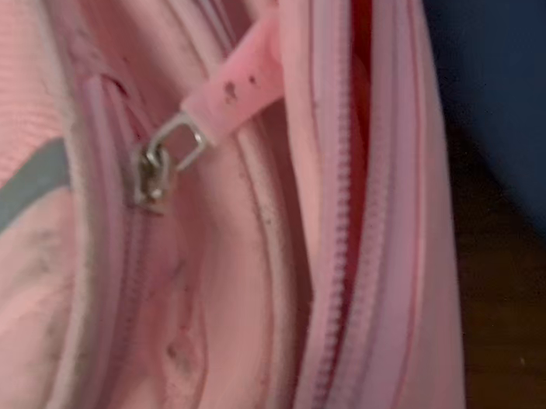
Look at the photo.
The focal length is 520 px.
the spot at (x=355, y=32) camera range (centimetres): 9.5
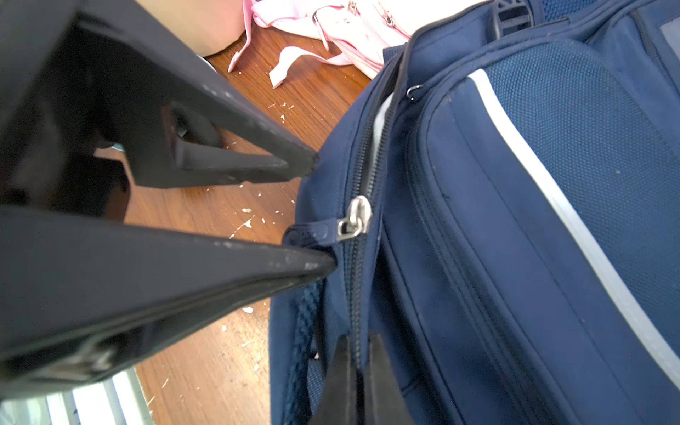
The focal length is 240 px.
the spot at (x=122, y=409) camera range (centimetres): 20.1
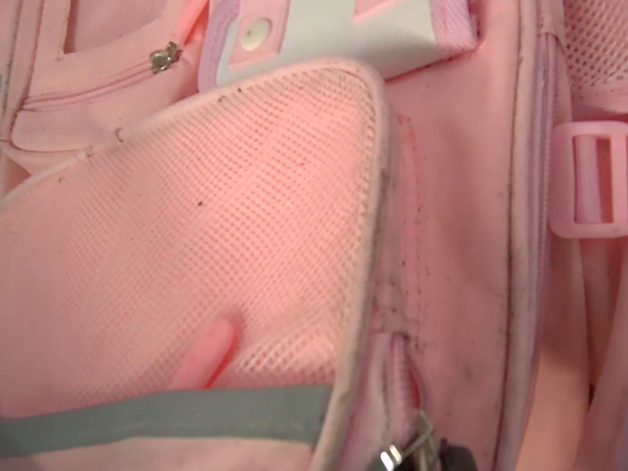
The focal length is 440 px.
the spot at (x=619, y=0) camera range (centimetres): 12.4
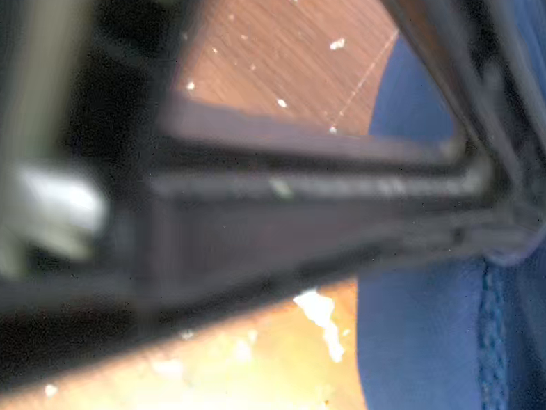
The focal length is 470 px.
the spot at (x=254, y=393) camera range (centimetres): 18.6
